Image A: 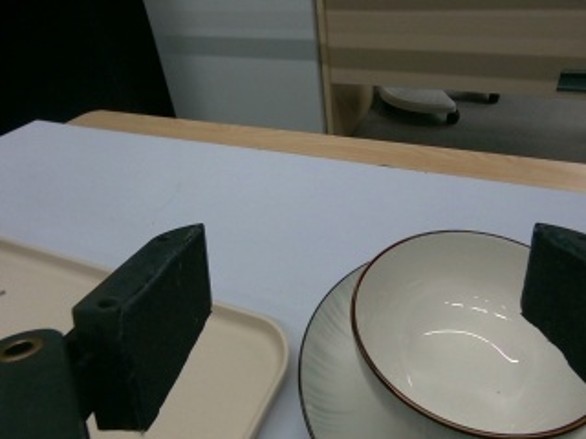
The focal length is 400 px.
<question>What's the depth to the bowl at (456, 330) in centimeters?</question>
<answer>23.3cm.</answer>
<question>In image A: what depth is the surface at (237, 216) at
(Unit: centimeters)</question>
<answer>37.4cm.</answer>
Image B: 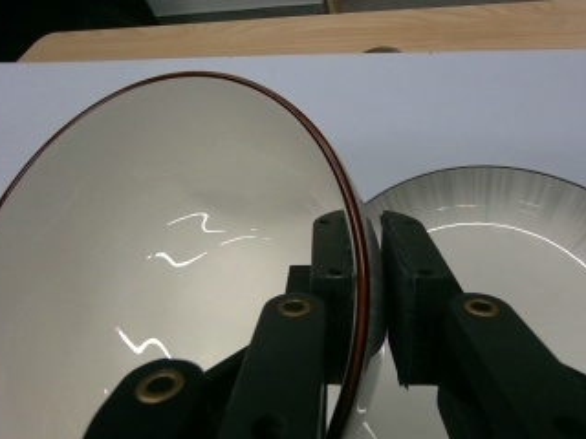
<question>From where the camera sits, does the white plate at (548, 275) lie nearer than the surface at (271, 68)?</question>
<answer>Yes.</answer>
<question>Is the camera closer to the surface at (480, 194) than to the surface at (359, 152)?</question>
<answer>Yes.</answer>
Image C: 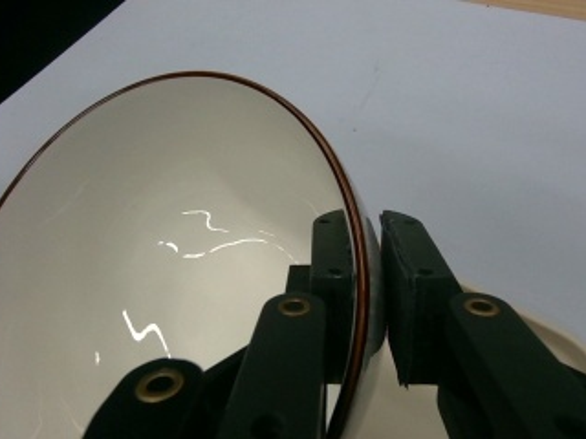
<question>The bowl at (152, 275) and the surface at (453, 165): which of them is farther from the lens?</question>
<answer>The surface at (453, 165).</answer>
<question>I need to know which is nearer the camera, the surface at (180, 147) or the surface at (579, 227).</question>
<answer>The surface at (180, 147).</answer>
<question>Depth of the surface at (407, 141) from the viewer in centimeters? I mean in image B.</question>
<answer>27.2cm.</answer>
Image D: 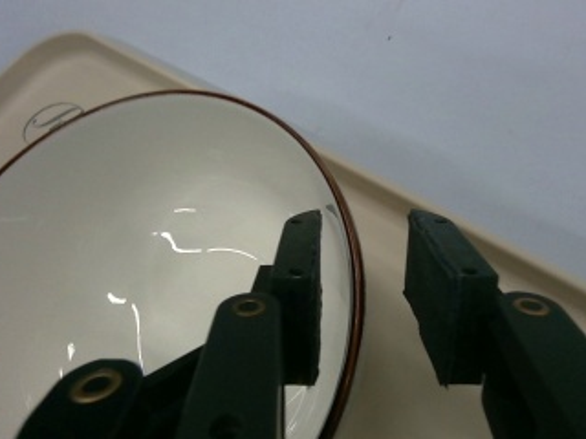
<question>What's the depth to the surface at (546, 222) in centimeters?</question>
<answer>12.6cm.</answer>
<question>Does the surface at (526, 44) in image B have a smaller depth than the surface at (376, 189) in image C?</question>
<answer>No.</answer>
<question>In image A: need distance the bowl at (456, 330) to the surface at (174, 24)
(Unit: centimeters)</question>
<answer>159.3cm.</answer>
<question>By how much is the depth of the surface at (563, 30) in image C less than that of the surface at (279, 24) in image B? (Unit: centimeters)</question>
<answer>16.7cm.</answer>
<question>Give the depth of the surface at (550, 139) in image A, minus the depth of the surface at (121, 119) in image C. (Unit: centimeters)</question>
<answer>133.2cm.</answer>
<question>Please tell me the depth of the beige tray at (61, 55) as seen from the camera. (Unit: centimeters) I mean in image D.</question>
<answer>23.7cm.</answer>
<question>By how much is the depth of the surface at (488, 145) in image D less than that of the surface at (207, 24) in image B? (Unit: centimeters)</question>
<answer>33.3cm.</answer>
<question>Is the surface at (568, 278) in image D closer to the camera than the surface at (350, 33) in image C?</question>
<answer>Yes.</answer>
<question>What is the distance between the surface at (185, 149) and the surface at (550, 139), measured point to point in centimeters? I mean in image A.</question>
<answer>149.7cm.</answer>
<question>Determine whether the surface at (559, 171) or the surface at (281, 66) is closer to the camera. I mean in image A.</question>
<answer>The surface at (559, 171).</answer>
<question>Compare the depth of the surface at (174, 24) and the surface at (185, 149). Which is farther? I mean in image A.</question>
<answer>The surface at (174, 24).</answer>
